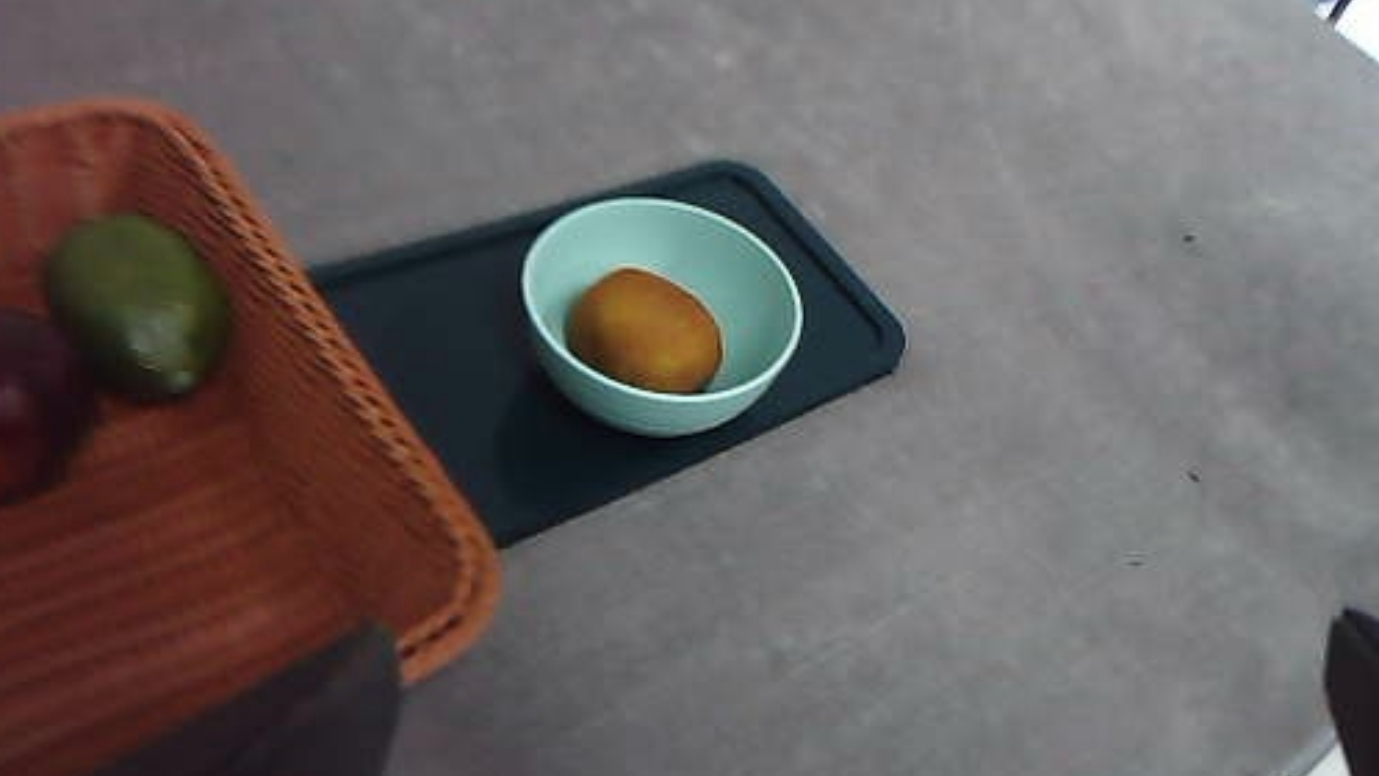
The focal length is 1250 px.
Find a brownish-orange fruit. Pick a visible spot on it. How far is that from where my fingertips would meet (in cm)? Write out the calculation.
Where the fingertips would meet: pixel (878, 653), depth ≈ 12.3 cm
Brownish-orange fruit: pixel (646, 331), depth ≈ 53.9 cm
Ahead = object depth − fingertip depth = 53.9 − 12.3 = 41.6 cm
Right of the fingertips ≈ -9.6 cm
Down from the fingertips ≈ -3.8 cm
Total distance = √(ahead² + right² + down²) = √(41.6² + (-9.6)² + (-3.8)²) = 42.9 cm
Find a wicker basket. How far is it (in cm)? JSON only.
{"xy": [128, 572], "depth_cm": 44.2}
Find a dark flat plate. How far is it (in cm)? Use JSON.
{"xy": [447, 353], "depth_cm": 55.8}
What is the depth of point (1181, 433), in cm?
66.5
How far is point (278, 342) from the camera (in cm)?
47.8
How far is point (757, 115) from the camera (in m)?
0.744
